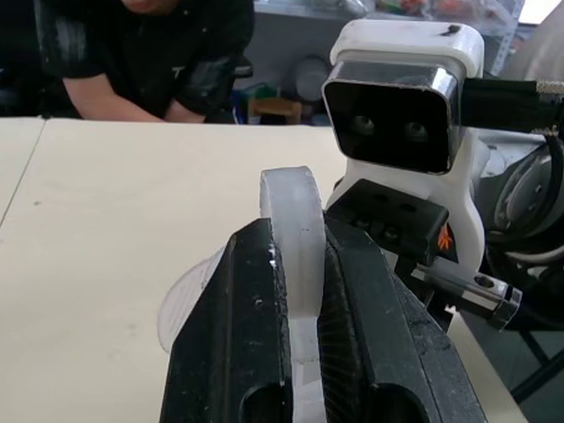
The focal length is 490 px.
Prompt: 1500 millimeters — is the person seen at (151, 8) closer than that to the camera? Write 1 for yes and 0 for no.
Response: 1

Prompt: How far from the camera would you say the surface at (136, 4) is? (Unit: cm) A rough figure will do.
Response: Its depth is about 77 centimeters.

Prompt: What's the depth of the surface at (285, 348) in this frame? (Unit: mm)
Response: I'd estimate 65 millimeters.

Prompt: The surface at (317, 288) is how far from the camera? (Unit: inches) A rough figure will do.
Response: 3 inches, roughly.

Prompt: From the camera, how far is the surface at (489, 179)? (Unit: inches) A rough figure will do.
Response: Its depth is about 10 inches.

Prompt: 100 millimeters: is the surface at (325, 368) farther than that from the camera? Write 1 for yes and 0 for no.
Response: 0

